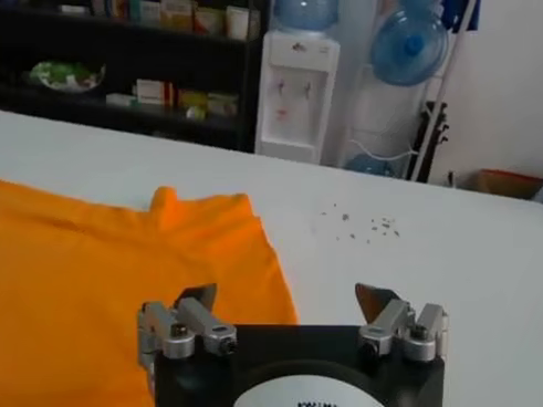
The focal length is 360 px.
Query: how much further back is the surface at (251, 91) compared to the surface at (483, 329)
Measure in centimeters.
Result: 140 centimetres
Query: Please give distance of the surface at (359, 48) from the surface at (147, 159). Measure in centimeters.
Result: 146 centimetres
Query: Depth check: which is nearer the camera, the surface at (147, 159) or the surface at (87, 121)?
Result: The surface at (147, 159)
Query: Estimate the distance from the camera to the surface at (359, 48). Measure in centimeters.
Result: 172 centimetres
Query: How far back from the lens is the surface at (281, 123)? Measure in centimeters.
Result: 159 centimetres
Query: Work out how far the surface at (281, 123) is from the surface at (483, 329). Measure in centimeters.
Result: 133 centimetres
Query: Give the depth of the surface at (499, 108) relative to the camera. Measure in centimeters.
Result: 175 centimetres
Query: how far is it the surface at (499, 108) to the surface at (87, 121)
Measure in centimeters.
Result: 222 centimetres
